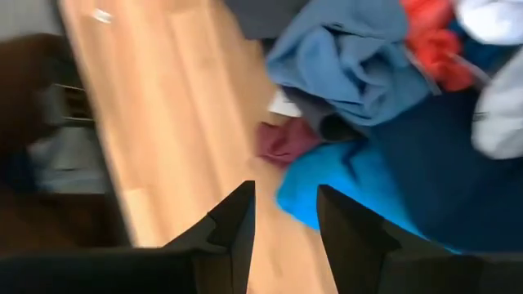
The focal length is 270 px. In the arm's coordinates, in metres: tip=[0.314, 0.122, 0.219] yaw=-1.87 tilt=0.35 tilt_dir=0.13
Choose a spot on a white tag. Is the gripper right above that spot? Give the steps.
White tag: at (288, 110)
Going straight down, the gripper lands at: (297, 159)
Gap right in the image: about -0.013 m
Gap up in the image: about 0.056 m
Image right, in the arm's axes = (cos(yaw), sin(yaw)) = (cos(-1.87), sin(-1.87)) = (-0.295, -0.956)
Image up, in the arm's axes = (-sin(yaw), cos(yaw)) = (0.956, -0.295)
Move = gap right * image right + gap up * image up = -0.013 * (-0.295, -0.956) + 0.056 * (0.956, -0.295) = (0.057, -0.004) m
Goal = tip + move = (0.314, 0.122) + (0.057, -0.004) = (0.371, 0.118) m
Distance to move = sqrt(0.057^2 + (-0.004)^2) = 0.057 m
Lined up (within 0.02 m)? 0.057 >= 0.02, so no
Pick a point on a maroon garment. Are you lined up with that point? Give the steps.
Maroon garment: at (280, 146)
Going straight down, the gripper lands at: (297, 159)
Gap right in the image: about -0.020 m
Gap up in the image: about 0.013 m
Image right, in the arm's axes = (cos(yaw), sin(yaw)) = (cos(-1.87), sin(-1.87)) = (-0.295, -0.956)
Image up, in the arm's axes = (-sin(yaw), cos(yaw)) = (0.956, -0.295)
Move = gap right * image right + gap up * image up = -0.020 * (-0.295, -0.956) + 0.013 * (0.956, -0.295) = (0.018, 0.015) m
Goal = tip + move = (0.314, 0.122) + (0.018, 0.015) = (0.332, 0.137) m
Distance to move = sqrt(0.018^2 + 0.015^2) = 0.023 m
Lined up (within 0.02 m)? 0.023 >= 0.02, so no
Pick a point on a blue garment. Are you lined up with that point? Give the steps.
Blue garment: at (460, 188)
Going straight down, the gripper lands at: (297, 159)
Gap right in the image: about 0.140 m
Gap up in the image: about -0.021 m
Image right, in the arm's axes = (cos(yaw), sin(yaw)) = (cos(-1.87), sin(-1.87)) = (-0.295, -0.956)
Image up, in the arm's axes = (-sin(yaw), cos(yaw)) = (0.956, -0.295)
Move = gap right * image right + gap up * image up = 0.140 * (-0.295, -0.956) + (-0.021) * (0.956, -0.295) = (-0.061, -0.128) m
Goal = tip + move = (0.314, 0.122) + (-0.061, -0.128) = (0.253, -0.006) m
Distance to move = sqrt((-0.061)^2 + (-0.128)^2) = 0.142 m
Lined up (within 0.02 m)? 0.142 >= 0.02, so no
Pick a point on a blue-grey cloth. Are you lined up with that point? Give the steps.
Blue-grey cloth: at (337, 57)
Going straight down, the gripper lands at: (297, 159)
Gap right in the image: about 0.033 m
Gap up in the image: about 0.088 m
Image right, in the arm's axes = (cos(yaw), sin(yaw)) = (cos(-1.87), sin(-1.87)) = (-0.295, -0.956)
Image up, in the arm's axes = (-sin(yaw), cos(yaw)) = (0.956, -0.295)
Move = gap right * image right + gap up * image up = 0.033 * (-0.295, -0.956) + 0.088 * (0.956, -0.295) = (0.074, -0.058) m
Goal = tip + move = (0.314, 0.122) + (0.074, -0.058) = (0.388, 0.064) m
Distance to move = sqrt(0.074^2 + (-0.058)^2) = 0.094 m
Lined up (within 0.02 m)? 0.094 >= 0.02, so no
